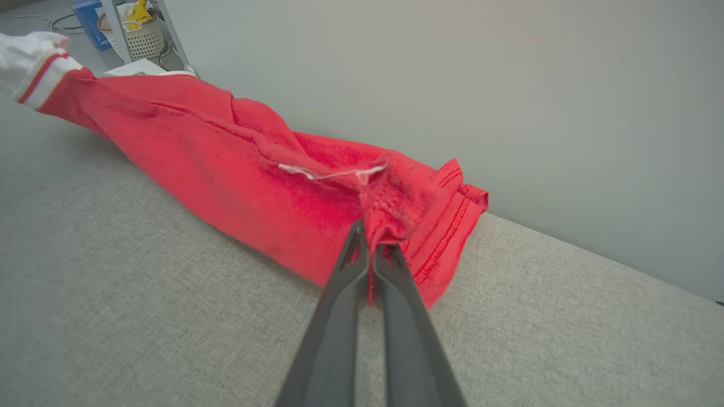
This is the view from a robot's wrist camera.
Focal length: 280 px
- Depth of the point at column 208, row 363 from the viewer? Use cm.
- 15.9 centimetres
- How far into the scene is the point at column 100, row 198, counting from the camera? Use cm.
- 23.2 centimetres
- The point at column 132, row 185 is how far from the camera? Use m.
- 0.244 metres
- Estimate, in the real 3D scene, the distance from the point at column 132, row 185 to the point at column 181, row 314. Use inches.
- 5.6 inches
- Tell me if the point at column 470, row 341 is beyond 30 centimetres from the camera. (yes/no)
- no
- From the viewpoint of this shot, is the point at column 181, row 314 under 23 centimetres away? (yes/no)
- yes
